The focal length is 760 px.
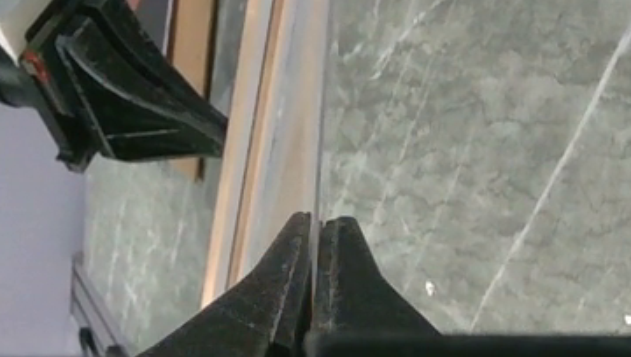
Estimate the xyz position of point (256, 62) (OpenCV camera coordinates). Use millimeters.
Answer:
(-31, -63, 411)

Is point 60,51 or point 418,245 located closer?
point 418,245

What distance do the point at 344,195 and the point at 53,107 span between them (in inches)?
6.87

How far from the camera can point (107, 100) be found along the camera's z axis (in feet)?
1.40

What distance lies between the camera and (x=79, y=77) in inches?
16.22

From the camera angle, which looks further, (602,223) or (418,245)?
(418,245)

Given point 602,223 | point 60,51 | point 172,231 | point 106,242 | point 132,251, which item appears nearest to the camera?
point 602,223

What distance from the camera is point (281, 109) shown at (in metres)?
0.41

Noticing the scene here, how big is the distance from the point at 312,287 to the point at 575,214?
6.27 inches

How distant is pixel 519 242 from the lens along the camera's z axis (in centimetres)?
26.2

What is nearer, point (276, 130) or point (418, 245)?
point (418, 245)

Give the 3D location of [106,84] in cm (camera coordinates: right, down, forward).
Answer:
(-11.2, -5.1, 41.4)

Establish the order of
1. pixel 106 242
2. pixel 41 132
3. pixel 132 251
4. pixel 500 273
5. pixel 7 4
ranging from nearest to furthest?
1. pixel 500 273
2. pixel 7 4
3. pixel 132 251
4. pixel 106 242
5. pixel 41 132

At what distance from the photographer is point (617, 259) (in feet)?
0.74

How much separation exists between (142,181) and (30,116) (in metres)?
0.24

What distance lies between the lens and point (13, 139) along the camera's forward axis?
2.745 feet

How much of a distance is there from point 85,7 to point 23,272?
55.6 cm

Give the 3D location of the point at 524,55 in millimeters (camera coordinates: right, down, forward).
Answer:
(72, -43, 256)

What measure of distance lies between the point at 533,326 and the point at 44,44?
280mm

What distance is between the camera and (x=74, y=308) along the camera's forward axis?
91.4 centimetres

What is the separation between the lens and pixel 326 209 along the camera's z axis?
0.38m

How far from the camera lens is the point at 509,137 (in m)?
0.27

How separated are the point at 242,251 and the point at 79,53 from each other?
152mm
